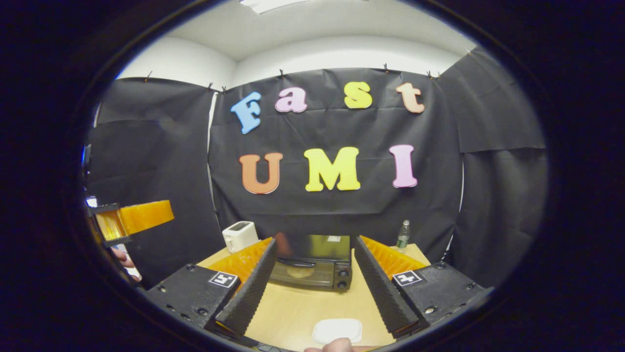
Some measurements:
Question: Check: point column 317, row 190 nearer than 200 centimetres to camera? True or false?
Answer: True

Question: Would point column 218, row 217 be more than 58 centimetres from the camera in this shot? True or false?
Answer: True

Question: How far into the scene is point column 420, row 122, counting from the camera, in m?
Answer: 0.809 metres

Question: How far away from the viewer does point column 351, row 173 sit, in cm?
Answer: 96.0 centimetres

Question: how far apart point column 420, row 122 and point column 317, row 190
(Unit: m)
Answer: 0.890 metres

